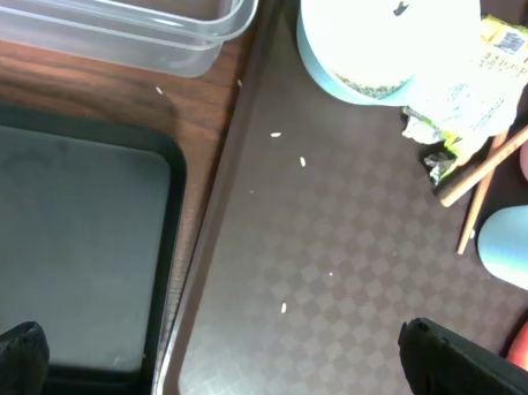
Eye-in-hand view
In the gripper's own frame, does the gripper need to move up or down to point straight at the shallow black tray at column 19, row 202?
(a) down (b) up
(a) down
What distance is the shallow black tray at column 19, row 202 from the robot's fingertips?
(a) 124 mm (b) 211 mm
(b) 211 mm
